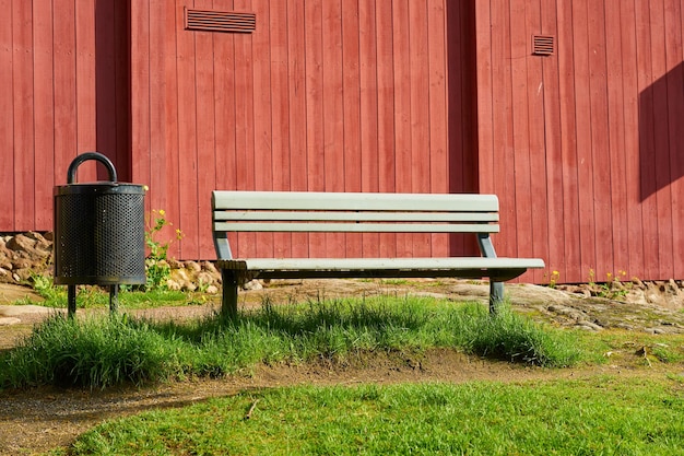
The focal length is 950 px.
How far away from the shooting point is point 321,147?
9469 millimetres

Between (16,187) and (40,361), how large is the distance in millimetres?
4424

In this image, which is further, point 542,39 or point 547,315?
point 542,39

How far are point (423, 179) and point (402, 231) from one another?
3549 millimetres

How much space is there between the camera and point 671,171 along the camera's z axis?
10875 millimetres

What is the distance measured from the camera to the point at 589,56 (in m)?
10.6

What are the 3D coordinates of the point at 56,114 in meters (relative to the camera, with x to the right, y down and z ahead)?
(-2.65, -1.06, 8.85)

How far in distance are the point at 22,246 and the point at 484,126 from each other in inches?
186

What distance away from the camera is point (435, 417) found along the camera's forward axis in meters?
3.98

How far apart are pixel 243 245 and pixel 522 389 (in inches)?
200

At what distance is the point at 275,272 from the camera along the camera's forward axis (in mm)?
5367

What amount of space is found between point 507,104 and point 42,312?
17.8ft

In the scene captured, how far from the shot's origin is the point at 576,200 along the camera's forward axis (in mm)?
10414

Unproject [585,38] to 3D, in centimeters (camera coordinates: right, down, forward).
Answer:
(270, -210, 1057)

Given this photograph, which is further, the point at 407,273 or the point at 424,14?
the point at 424,14

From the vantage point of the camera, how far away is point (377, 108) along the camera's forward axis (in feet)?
31.8

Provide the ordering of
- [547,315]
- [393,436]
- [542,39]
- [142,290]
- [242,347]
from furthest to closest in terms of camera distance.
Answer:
[542,39] > [142,290] > [547,315] > [242,347] > [393,436]

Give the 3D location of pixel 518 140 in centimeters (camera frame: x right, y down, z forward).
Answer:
(188, -93, 1016)

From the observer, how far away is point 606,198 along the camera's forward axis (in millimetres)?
10570

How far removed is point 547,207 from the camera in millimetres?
10266

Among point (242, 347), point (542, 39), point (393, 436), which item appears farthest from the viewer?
point (542, 39)

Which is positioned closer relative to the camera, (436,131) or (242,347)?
(242,347)

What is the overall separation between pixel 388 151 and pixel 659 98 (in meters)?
3.43
